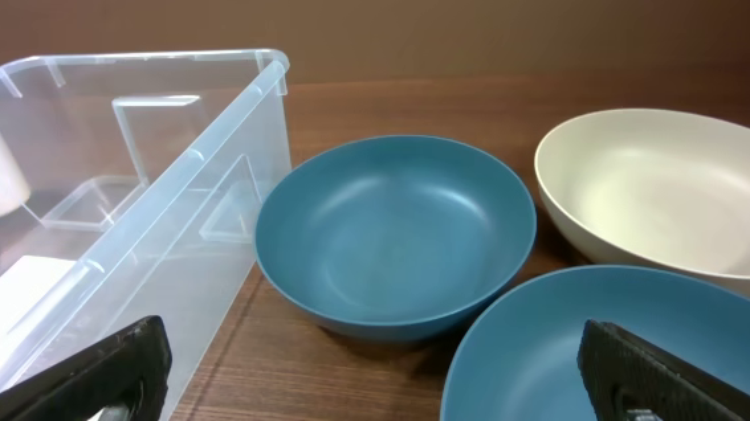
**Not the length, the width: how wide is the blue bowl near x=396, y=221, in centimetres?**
Looks like 19.0 cm.

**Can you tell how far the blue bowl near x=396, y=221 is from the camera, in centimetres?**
The depth is 36.9 cm.

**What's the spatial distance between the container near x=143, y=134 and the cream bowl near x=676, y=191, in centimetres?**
Around 48.7 cm.

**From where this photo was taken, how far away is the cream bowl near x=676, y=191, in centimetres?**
About 36.9 cm from the camera.

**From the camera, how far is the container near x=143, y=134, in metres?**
Depth: 0.408 m.

